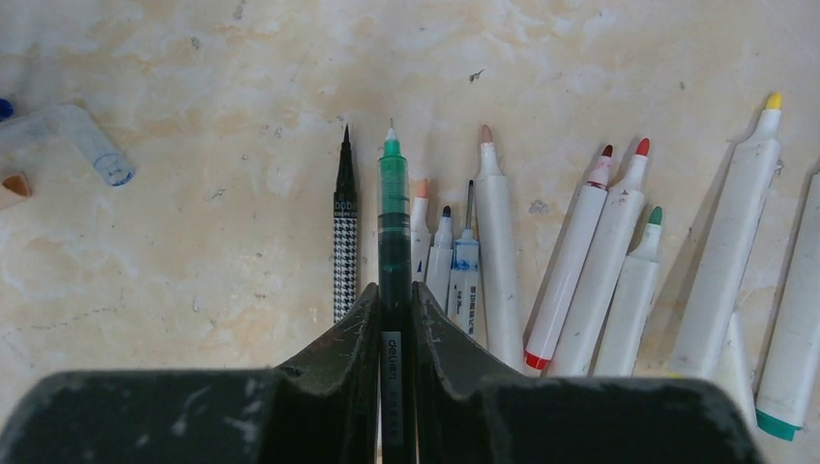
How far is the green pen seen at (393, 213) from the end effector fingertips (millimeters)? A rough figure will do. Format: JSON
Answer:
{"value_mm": 37}
